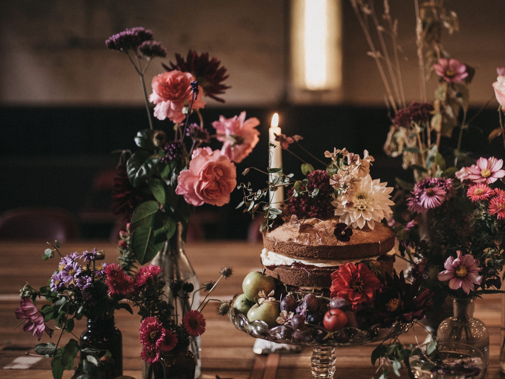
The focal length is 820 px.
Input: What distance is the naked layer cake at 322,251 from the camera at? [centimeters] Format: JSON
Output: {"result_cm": 114.2}
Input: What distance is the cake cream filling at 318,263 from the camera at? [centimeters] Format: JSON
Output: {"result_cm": 114.8}
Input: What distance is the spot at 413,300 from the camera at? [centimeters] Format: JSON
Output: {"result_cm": 109.6}
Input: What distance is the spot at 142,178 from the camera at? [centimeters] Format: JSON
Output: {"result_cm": 114.3}
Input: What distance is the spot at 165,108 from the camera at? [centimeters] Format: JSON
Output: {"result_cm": 116.5}
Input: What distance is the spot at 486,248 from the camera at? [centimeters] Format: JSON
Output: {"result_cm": 115.1}
